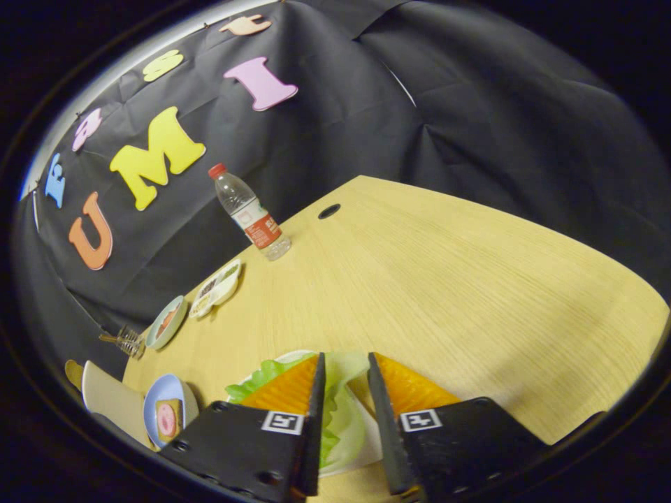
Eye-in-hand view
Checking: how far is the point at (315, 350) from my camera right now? 19.3 cm
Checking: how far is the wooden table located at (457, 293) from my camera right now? 16.6 cm
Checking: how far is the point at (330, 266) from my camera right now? 31.0 cm
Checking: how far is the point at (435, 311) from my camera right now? 16.5 cm
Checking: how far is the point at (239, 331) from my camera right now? 28.5 cm
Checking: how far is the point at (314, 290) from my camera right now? 28.1 cm
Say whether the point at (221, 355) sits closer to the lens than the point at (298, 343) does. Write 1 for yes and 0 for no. 0
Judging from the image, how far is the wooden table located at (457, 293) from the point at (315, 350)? 14.1 cm
